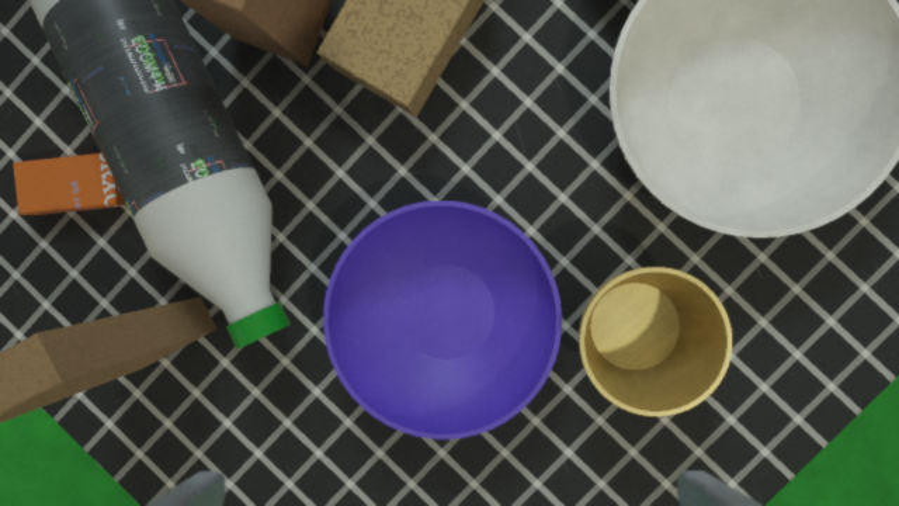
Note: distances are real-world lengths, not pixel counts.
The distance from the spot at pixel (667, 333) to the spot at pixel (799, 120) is 13.4 centimeters.
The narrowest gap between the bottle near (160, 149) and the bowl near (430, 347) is 2.0 centimeters.
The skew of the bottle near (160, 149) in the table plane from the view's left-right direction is 64°.
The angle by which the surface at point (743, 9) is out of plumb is 52°.
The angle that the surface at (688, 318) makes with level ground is 76°.
